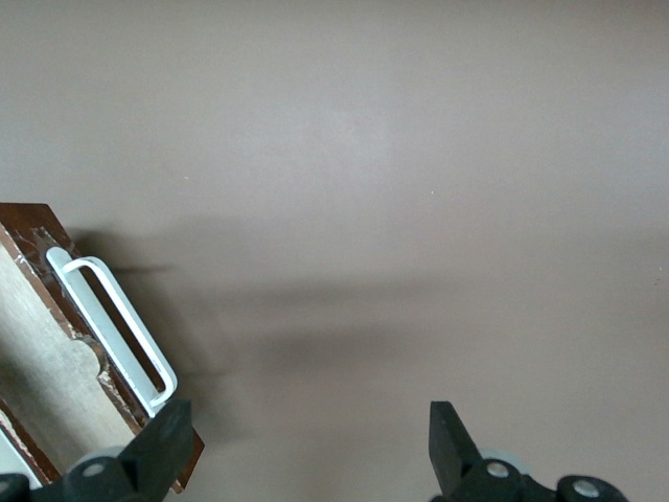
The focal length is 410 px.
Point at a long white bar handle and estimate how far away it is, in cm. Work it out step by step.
Pixel: (70, 277)
Opposite edges: (96, 336), (135, 310)
Span in the image = √((135 - 96)² + (336 - 310)²) = 47 px
Physical span ≈ 4.6 cm
Distance from the camera = focal length · physical span / span in the image = 410 · 4.6 / 47 = 40.1 cm
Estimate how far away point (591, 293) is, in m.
0.589
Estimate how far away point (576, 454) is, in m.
0.632
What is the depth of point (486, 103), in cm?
53.9
